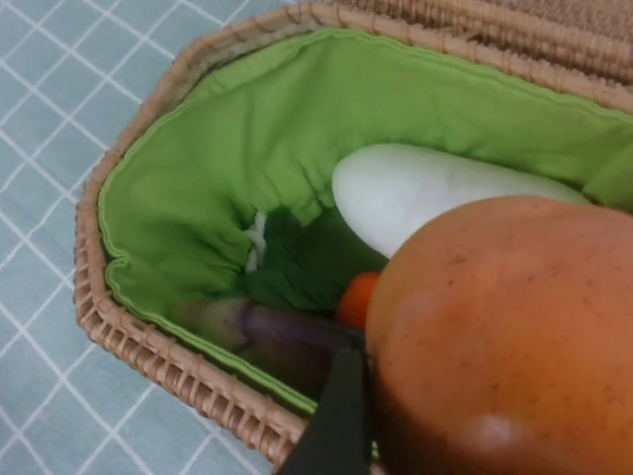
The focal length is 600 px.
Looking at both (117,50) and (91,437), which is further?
(117,50)

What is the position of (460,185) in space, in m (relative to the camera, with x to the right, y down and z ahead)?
(0.060, -0.022, 0.251)

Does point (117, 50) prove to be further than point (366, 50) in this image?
Yes

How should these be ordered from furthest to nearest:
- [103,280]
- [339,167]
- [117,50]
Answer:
[117,50] → [339,167] → [103,280]

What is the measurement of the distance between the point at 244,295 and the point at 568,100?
165mm

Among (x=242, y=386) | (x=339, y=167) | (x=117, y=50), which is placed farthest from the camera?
(x=117, y=50)

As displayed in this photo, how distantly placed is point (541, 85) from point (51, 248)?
11.50 inches

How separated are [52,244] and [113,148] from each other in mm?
148

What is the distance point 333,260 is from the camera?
30.8 cm

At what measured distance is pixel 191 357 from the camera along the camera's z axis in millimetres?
204

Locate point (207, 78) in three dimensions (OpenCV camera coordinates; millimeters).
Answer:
(-48, -70, 267)

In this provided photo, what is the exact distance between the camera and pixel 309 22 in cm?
26.4

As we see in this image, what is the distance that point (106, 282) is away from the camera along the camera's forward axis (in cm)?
22.6

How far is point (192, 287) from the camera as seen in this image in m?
0.272

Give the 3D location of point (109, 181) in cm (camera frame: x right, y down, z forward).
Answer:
(-8.4, -2.3, 24.6)

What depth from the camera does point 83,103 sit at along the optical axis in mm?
394

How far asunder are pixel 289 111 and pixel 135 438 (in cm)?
18.7

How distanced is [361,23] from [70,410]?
25.6 cm

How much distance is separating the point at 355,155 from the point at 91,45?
0.228 meters

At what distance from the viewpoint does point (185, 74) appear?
26.3 cm

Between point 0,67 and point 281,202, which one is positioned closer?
point 281,202

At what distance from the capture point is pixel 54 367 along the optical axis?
13.65 inches

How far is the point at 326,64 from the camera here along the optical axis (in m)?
0.270
